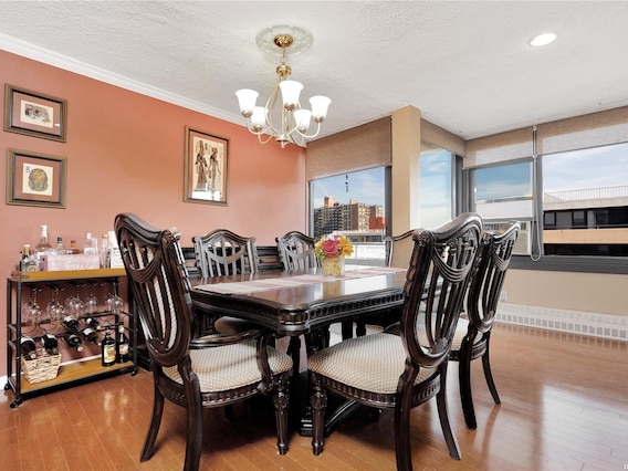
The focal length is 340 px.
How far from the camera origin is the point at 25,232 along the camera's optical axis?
8.05ft

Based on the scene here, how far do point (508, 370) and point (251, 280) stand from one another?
2092 mm

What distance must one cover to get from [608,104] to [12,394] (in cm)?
569

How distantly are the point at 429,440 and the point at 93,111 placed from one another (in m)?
3.36

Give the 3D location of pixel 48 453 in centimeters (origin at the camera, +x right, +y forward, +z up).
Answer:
(-125, 159, -103)

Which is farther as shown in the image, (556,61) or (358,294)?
(556,61)

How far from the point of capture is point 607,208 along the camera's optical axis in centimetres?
381

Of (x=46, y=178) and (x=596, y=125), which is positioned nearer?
(x=46, y=178)

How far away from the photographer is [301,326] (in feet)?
4.19

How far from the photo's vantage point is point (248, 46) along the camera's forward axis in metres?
2.51

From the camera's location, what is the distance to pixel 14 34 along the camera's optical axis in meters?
2.33

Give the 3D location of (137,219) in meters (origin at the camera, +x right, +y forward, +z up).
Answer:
(-0.68, 1.30, 0.06)

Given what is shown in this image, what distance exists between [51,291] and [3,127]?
1.21m

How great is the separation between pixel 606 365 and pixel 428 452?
7.00 feet

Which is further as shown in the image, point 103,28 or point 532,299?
point 532,299

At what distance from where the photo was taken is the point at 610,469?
1.49 m

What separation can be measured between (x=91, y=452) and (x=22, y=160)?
81.9 inches

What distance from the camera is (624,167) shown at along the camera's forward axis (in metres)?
3.68

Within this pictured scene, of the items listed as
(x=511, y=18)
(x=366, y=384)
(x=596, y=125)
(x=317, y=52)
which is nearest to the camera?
(x=366, y=384)

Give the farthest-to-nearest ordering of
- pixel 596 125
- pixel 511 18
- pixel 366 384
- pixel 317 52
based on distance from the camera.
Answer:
pixel 596 125 > pixel 317 52 > pixel 511 18 > pixel 366 384

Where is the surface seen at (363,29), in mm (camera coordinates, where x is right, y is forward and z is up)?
(333, 2319, 1401)

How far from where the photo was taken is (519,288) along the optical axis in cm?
416

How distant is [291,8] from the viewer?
6.90ft
